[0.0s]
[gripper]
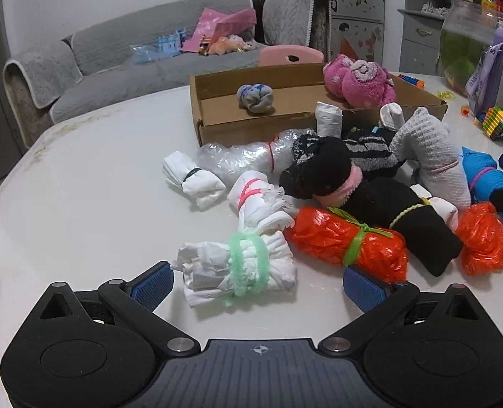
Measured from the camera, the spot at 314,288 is 15 cm away.
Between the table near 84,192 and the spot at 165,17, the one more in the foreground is the table near 84,192.
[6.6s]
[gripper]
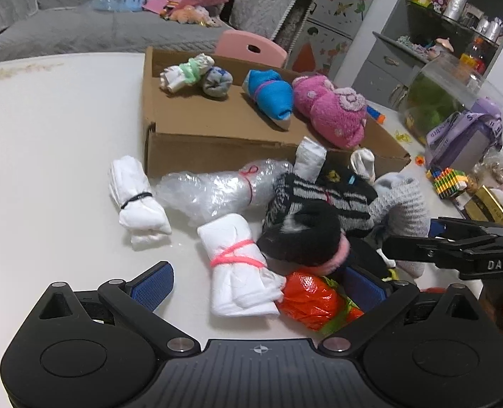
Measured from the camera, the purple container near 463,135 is 36 cm away.
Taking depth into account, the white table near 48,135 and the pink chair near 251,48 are 81 cm apart.
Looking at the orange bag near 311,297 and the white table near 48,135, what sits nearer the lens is the orange bag.
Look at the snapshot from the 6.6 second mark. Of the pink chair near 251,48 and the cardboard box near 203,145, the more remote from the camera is the pink chair.
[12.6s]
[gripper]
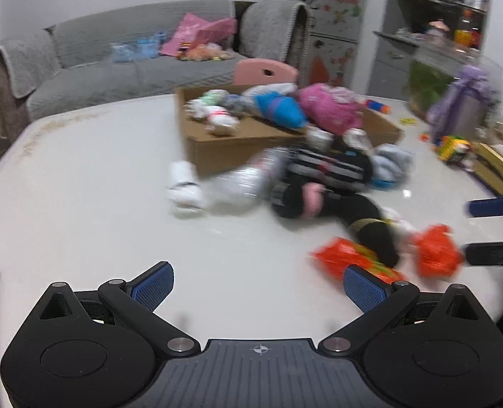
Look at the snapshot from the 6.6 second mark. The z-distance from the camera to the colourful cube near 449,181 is 35 cm.
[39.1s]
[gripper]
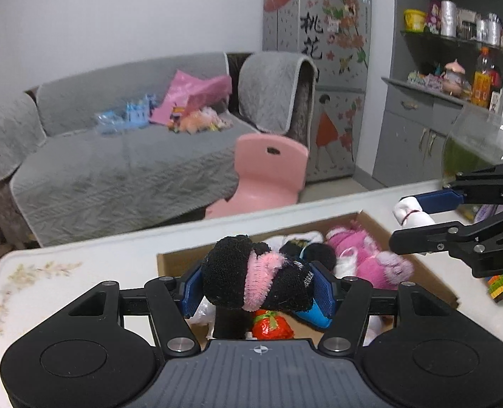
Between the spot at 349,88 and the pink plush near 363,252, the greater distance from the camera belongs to the spot at 349,88.
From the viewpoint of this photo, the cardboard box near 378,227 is 37 cm away.
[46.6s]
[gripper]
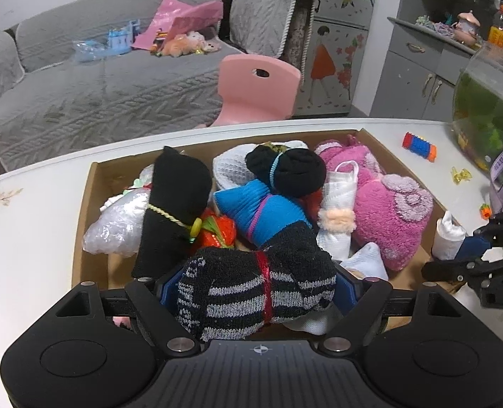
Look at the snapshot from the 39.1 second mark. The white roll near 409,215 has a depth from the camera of 17 cm.
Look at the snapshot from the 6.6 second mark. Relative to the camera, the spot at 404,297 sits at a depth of 8 cm.
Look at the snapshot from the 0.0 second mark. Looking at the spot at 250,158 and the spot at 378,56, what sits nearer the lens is the spot at 250,158.
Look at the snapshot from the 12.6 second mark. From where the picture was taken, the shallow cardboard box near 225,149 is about 29 cm away.
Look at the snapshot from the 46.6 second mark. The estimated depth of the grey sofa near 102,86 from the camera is 76 cm.
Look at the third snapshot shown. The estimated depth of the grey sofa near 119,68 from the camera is 106 cm.
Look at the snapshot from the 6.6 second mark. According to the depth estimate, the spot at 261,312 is 13 cm from the camera.
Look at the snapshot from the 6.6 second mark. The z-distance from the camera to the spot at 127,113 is 26 cm.
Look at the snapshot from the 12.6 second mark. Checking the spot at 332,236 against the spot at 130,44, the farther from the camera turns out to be the spot at 130,44.
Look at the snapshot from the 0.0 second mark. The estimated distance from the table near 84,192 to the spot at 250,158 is 19 cm.
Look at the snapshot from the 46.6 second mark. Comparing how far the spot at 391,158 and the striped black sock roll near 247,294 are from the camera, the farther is the spot at 391,158.
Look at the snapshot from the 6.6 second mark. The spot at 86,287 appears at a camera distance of 13 cm.
